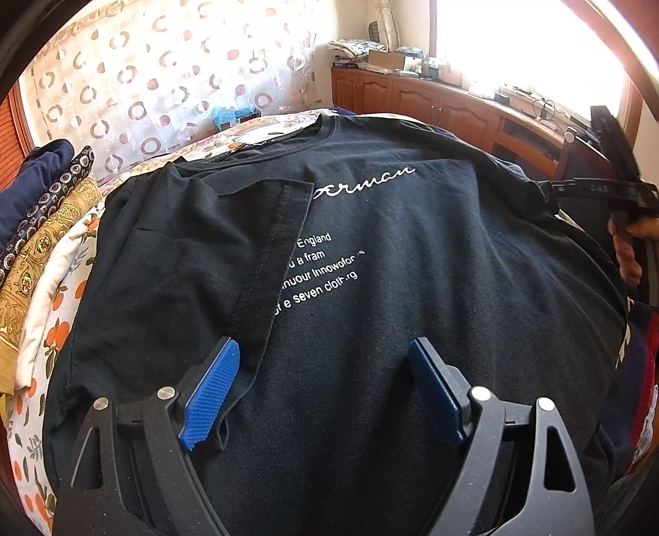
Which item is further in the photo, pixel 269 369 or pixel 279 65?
pixel 279 65

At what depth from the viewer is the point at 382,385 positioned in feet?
0.33

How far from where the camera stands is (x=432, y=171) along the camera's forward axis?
215mm

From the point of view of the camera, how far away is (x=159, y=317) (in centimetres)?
12.3

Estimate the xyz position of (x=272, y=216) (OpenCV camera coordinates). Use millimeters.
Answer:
(-35, -42, 170)

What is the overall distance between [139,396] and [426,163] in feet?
0.97

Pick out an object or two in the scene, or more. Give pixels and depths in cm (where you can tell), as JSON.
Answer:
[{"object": "black T-shirt", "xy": [371, 255], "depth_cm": 15.0}, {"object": "bright window", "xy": [531, 45]}]

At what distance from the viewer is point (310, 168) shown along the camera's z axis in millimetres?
215

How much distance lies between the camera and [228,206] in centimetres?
18.6

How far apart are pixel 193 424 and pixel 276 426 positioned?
3.9 centimetres

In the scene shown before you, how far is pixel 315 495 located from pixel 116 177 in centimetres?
147.9

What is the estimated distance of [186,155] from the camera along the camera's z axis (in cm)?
96.0

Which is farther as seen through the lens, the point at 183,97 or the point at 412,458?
the point at 183,97

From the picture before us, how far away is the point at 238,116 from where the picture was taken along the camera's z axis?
1.51 metres

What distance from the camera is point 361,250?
0.503ft

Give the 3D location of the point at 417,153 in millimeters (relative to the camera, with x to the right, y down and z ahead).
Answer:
(104, -135, 244)

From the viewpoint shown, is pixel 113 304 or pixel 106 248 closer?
pixel 113 304

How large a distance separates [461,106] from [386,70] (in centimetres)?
61.8
